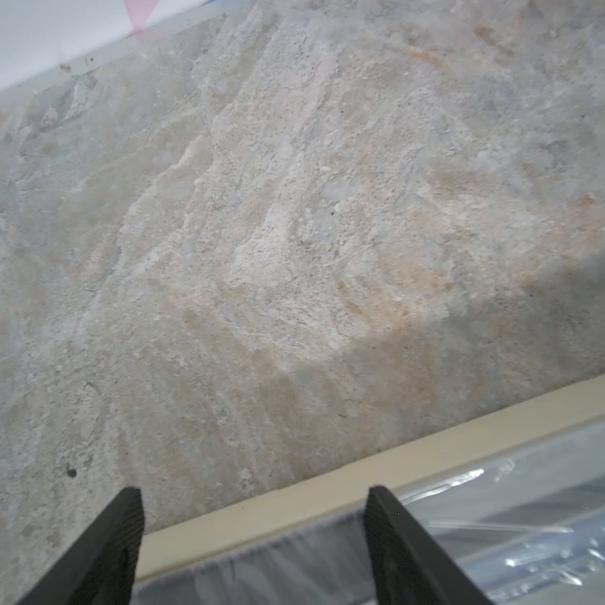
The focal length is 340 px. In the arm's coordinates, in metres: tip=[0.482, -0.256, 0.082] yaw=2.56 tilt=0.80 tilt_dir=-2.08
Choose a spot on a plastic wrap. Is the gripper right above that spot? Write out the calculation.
Plastic wrap: pixel (593, 545)
Where the gripper would land: (265, 472)
Gap right in the picture ≈ 0.135 m
Gap up in the picture ≈ -0.026 m
Picture right, in the arm's axes = (cos(yaw), sin(yaw)) = (cos(2.56), sin(2.56)) = (-0.836, 0.549)
Picture up, in the arm's axes = (-sin(yaw), cos(yaw)) = (-0.549, -0.836)
Move = gap right · picture right + gap up · picture up = 0.135 · (-0.836, 0.549) + (-0.026) · (-0.549, -0.836) = (-0.099, 0.096) m
Target = tip + move = (0.482, -0.256) + (-0.099, 0.096) = (0.383, -0.160) m
Length of the move = √((-0.099)² + 0.096²) = 0.138 m
Lined up (within 0.02 m)? 0.138 ≥ 0.02, so no
